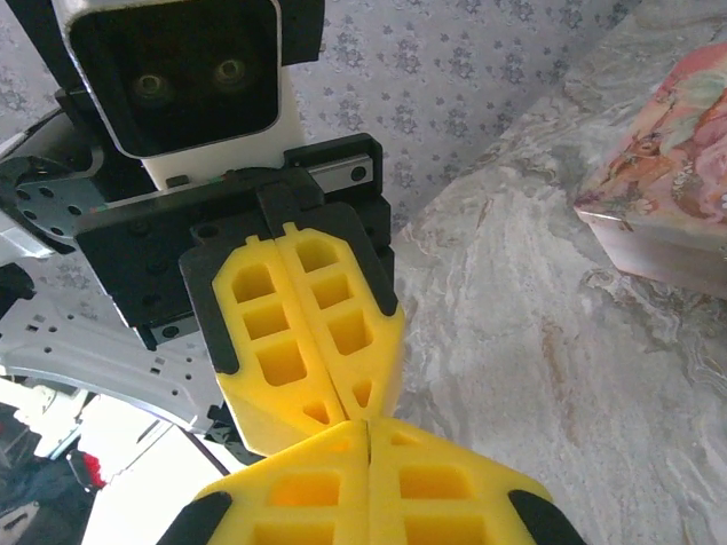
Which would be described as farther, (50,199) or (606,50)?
(606,50)

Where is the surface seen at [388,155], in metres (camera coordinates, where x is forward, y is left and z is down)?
(0.702, -0.039, -0.184)

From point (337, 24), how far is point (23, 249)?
49.8 centimetres

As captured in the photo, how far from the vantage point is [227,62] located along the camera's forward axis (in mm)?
105

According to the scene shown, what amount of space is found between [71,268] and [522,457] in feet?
2.063

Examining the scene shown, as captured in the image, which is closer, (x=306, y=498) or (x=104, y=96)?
(x=306, y=498)

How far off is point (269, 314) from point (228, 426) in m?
0.343

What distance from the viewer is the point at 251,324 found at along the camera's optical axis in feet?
0.376

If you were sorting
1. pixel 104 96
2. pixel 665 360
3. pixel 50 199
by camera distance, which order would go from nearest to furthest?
pixel 104 96
pixel 50 199
pixel 665 360

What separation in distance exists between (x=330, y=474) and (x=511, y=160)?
596 millimetres

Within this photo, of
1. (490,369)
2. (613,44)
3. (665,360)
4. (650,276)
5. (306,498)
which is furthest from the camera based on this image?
(613,44)

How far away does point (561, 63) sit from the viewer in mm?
702

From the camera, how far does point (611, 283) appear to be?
393 mm

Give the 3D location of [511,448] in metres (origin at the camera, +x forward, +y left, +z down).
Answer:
(0.367, -0.122, 0.145)

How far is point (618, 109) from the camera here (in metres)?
0.517

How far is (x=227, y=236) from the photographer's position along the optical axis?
128 mm

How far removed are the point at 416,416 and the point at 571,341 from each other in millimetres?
168

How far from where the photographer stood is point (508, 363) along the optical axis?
0.416 m

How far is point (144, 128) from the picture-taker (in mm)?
108

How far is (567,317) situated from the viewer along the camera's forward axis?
1.324 ft

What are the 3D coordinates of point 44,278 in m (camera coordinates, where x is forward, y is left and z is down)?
(0.628, 0.452, 0.009)

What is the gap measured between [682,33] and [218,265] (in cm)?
63.8

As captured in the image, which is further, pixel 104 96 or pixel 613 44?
pixel 613 44
